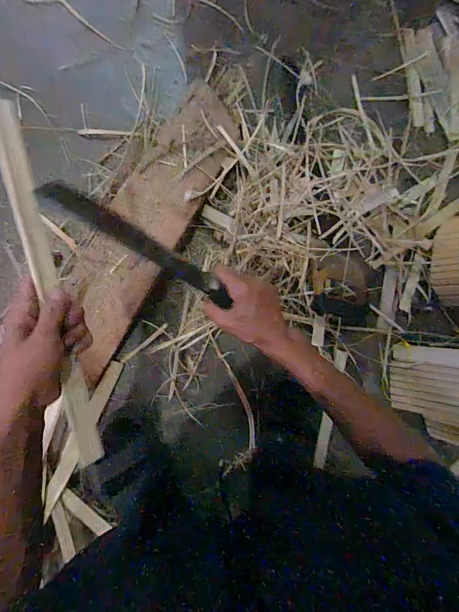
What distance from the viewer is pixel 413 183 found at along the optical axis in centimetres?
59.9

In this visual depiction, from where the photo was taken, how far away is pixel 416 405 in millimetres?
609

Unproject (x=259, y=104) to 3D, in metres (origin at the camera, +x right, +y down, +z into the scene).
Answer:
(0.058, -0.384, 0.572)

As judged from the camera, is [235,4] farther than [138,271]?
Yes

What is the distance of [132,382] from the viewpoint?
54.3 cm

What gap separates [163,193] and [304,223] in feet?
0.827

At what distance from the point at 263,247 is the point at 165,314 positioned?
209 millimetres

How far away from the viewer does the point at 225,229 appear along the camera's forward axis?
554 mm

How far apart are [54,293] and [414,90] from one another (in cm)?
76.4

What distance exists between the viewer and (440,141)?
60.8 cm

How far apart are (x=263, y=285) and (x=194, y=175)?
225 millimetres

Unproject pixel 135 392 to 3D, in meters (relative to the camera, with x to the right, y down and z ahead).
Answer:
(-0.162, 0.149, 0.543)

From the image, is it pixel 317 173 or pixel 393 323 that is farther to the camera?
pixel 393 323

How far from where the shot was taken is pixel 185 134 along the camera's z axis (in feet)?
1.659

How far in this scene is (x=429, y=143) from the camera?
604 mm

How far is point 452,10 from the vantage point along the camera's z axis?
0.625 metres

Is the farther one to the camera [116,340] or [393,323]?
[393,323]

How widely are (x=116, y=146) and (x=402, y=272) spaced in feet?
1.907

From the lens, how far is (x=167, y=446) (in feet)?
1.757

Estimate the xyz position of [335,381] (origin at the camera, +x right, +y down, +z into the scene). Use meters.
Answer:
(0.196, 0.138, 0.571)

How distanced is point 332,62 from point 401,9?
173 millimetres
